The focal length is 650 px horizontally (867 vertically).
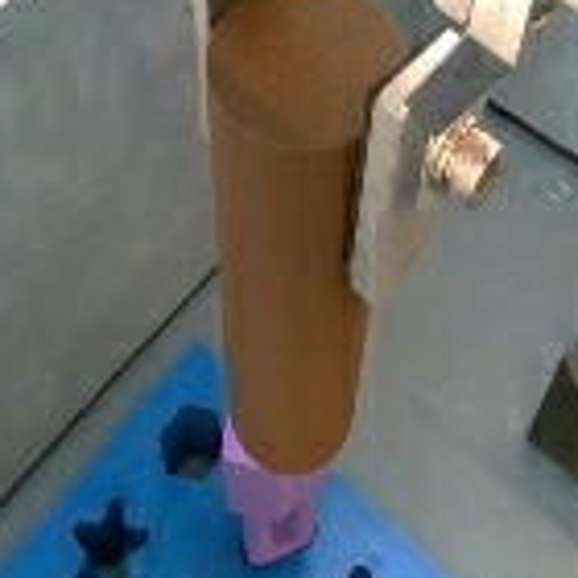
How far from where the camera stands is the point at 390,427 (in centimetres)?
47.1

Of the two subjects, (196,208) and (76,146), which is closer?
(76,146)

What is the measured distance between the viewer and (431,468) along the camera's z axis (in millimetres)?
455

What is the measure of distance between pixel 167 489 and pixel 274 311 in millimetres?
260

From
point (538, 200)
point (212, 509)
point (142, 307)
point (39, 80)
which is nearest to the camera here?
point (212, 509)

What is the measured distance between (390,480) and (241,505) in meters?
0.170

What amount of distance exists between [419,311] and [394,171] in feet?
1.362

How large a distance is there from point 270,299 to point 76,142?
357 mm

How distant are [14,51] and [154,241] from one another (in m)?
0.142

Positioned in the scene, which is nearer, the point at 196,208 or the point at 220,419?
the point at 220,419

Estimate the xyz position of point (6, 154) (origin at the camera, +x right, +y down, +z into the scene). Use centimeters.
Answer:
(-19.5, -6.9, 43.8)

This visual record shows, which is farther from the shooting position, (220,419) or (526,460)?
(526,460)

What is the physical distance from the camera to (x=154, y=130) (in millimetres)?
504

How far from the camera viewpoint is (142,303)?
19.61 inches

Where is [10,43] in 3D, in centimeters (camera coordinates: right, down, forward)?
(-19.2, -12.7, 44.1)

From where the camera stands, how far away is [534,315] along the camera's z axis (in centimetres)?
52.2

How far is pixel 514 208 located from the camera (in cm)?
57.9

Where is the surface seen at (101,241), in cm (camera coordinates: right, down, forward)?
(-14.0, -2.6, 47.8)

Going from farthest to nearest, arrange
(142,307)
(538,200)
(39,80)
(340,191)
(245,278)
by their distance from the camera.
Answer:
(538,200)
(142,307)
(39,80)
(245,278)
(340,191)

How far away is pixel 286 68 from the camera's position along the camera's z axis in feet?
0.446

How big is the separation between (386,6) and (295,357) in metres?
0.530

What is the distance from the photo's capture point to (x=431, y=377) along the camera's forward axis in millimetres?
492

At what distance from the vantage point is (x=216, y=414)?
0.418 meters
